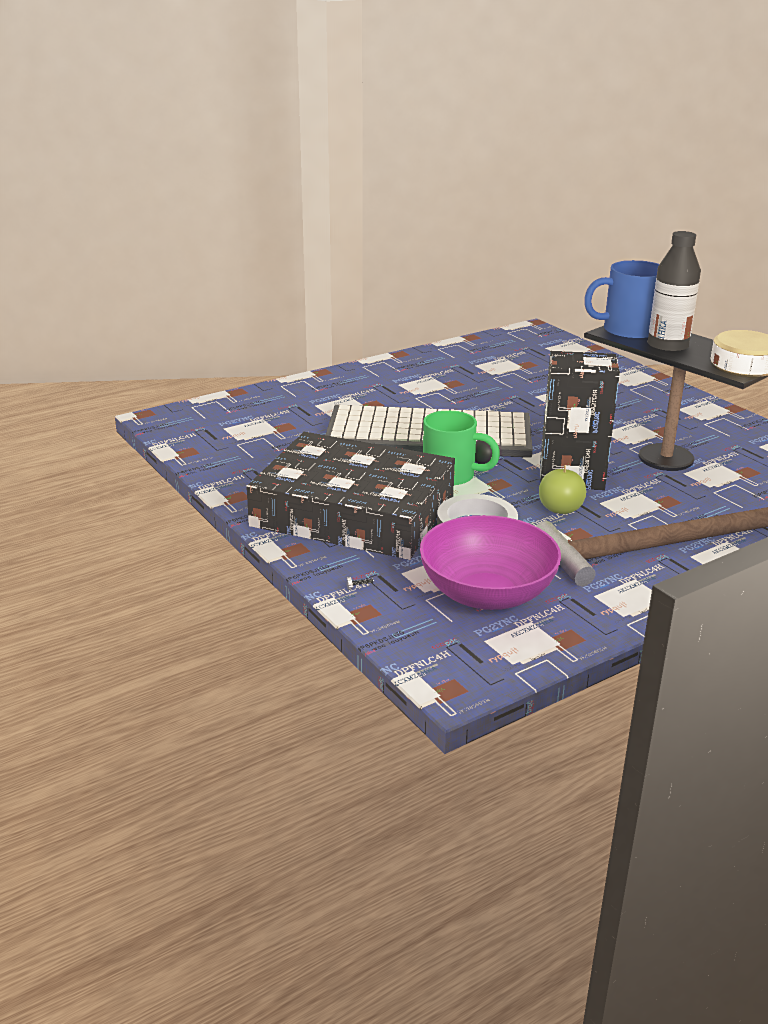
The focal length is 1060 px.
Which is farther out, the bowl at (490, 560) or point (320, 786)?
A) the bowl at (490, 560)
B) point (320, 786)

B

Which is farther out, the bottle at (675, 295) or point (247, 659)?
A) the bottle at (675, 295)
B) point (247, 659)

B

Which is farther out, point (386, 467) or point (550, 805)?
A) point (386, 467)
B) point (550, 805)

B

Which is farther out, the box at (580, 415) or point (260, 579)?
A) point (260, 579)
B) the box at (580, 415)

A

Which is farther out, point (470, 563) or point (545, 26)?
A) point (470, 563)
B) point (545, 26)

B

Can you measure the bottle at (675, 295) to the bowl at (490, 560)?
A) 0.4 metres
B) 0.9 metres

A

